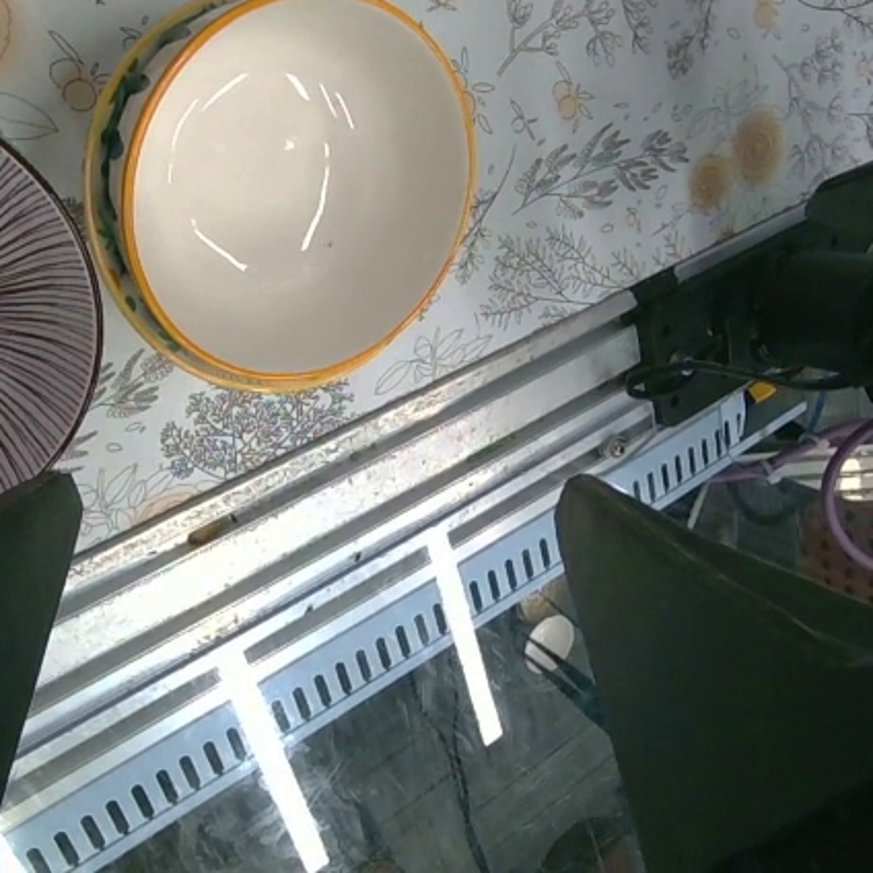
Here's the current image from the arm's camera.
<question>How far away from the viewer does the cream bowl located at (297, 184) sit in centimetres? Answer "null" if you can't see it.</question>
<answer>26.4</answer>
